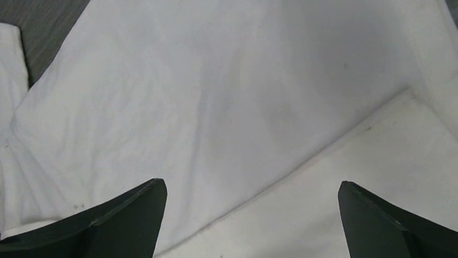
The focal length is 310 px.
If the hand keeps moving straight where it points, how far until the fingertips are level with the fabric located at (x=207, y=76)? 12.6 centimetres.
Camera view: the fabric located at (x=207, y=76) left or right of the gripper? Left.
